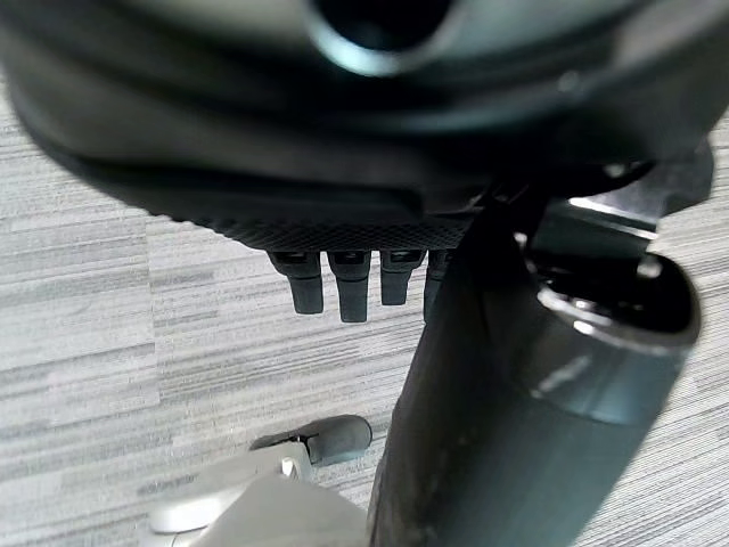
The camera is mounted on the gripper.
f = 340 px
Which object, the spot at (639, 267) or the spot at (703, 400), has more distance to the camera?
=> spot at (703, 400)
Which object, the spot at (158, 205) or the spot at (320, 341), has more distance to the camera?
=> spot at (320, 341)
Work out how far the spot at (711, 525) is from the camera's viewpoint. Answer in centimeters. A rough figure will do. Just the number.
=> 66
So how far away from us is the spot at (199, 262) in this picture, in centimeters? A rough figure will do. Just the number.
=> 61
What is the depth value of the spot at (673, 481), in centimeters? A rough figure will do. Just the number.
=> 66
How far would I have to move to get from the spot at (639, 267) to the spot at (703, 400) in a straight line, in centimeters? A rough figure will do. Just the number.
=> 92
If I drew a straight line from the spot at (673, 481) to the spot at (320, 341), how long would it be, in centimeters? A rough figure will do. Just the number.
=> 73
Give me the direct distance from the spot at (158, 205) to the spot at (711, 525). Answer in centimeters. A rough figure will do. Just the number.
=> 103
